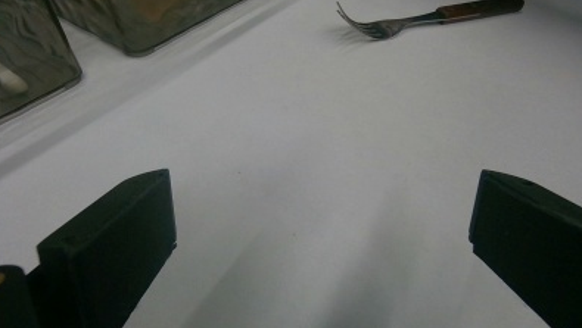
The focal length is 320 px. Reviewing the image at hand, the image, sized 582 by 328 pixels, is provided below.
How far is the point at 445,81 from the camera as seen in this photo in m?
0.215

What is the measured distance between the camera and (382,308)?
12.1 centimetres

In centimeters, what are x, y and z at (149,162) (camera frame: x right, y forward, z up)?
(-6.7, 15.2, 0.1)

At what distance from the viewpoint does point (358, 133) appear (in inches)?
6.97

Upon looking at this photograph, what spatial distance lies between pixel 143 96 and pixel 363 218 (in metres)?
0.135

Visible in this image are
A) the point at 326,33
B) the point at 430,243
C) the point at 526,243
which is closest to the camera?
the point at 526,243

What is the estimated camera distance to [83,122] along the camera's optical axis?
163 mm

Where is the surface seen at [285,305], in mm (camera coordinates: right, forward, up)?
(-2, 119, -52)

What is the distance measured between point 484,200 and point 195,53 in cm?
18.7

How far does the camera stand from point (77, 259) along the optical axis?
0.054 m

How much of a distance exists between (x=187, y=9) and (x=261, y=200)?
0.479 feet

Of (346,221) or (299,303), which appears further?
(346,221)

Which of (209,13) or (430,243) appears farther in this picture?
(209,13)

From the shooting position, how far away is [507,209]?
0.243 ft

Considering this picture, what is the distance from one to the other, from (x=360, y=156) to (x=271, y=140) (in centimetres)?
4.7

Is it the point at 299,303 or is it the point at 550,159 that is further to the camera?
the point at 550,159

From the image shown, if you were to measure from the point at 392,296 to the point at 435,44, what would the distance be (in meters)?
0.200

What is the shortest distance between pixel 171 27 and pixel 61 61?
6.8 centimetres

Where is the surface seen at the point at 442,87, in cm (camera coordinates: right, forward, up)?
(10.1, 21.0, 5.1)

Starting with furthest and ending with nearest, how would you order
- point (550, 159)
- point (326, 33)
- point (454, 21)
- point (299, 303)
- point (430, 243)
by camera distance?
point (454, 21) > point (326, 33) > point (550, 159) > point (430, 243) > point (299, 303)

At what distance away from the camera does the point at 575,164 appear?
17.8cm

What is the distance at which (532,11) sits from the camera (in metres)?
0.298

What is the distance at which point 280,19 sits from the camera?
9.59 inches
